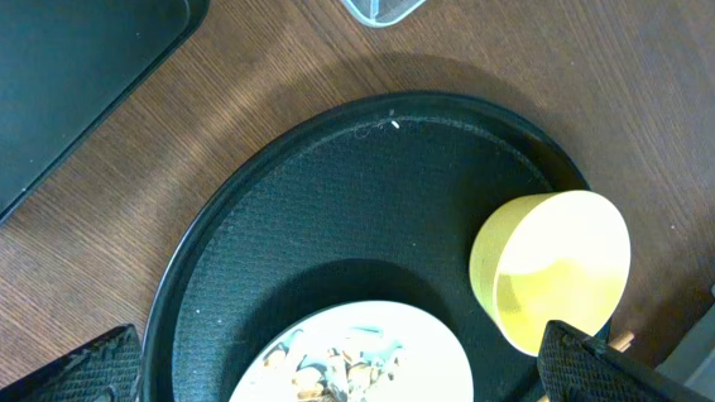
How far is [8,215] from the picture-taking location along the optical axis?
204 mm

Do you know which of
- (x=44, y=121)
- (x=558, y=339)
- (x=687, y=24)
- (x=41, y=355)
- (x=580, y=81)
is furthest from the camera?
(x=687, y=24)

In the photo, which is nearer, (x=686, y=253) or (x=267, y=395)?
(x=267, y=395)

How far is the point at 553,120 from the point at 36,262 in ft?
1.193

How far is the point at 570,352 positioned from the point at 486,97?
24.8 centimetres

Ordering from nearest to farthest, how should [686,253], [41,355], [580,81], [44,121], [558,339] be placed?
[558,339]
[44,121]
[41,355]
[580,81]
[686,253]

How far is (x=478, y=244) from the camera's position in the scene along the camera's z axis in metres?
0.302

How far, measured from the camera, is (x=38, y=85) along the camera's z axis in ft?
0.667

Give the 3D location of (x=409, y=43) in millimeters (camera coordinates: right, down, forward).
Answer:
(35, -105, 275)

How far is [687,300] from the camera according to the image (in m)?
0.426

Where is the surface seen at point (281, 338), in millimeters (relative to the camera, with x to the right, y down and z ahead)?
(-49, 88, 263)

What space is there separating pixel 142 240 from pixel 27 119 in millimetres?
85

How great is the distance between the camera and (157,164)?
9.14 inches

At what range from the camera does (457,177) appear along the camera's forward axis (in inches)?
11.87

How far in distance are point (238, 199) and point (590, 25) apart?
0.988ft

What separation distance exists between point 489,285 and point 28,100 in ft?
0.949

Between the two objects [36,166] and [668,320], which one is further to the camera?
[668,320]

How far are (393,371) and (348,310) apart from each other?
0.211 feet

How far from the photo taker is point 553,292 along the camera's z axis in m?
0.326

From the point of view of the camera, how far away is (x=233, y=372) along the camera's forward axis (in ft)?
0.877

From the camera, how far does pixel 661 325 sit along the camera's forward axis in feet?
1.369

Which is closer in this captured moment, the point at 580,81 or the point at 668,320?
the point at 580,81

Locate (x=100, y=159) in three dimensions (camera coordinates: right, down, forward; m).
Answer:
(-0.143, -0.023, 0.221)
